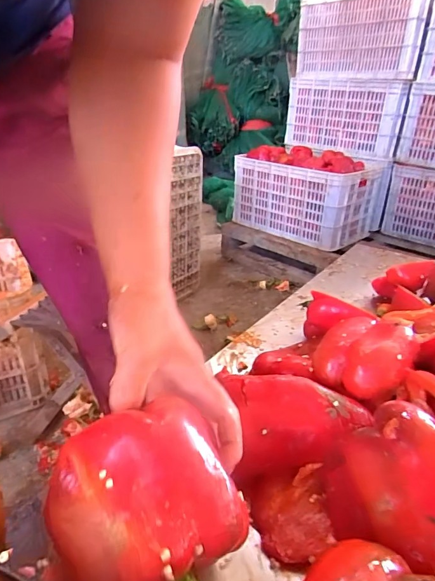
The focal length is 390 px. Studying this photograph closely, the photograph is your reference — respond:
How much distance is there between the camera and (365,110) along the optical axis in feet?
5.42

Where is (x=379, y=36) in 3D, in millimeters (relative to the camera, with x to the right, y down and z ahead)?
(643, -1007, 1530)

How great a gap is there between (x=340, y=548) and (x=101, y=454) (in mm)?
137

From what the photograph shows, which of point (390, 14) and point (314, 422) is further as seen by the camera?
point (390, 14)

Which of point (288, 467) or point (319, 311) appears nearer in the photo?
point (288, 467)

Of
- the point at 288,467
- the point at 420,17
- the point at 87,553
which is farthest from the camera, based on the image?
the point at 420,17

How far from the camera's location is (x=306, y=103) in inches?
72.19

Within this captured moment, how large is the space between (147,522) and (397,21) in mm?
1843

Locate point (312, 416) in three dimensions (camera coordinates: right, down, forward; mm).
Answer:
(79, 105, 326)

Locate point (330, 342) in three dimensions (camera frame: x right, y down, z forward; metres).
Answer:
(0.120, 0.055, 0.415)

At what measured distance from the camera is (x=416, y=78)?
57.94 inches

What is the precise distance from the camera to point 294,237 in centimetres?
157.6

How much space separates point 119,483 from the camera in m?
0.21

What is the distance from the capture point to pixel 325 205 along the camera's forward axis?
1.45 metres

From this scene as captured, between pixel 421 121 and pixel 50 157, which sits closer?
pixel 50 157

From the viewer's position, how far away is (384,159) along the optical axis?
5.364ft

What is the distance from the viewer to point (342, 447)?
0.30 metres

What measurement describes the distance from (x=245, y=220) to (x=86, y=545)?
1.58 meters

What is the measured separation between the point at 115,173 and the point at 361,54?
1.72 meters

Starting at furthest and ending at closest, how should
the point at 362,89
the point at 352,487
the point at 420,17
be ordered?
the point at 362,89
the point at 420,17
the point at 352,487

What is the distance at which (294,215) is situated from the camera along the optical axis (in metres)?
1.56

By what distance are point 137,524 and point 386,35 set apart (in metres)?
1.85

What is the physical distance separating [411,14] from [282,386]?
167.6 cm
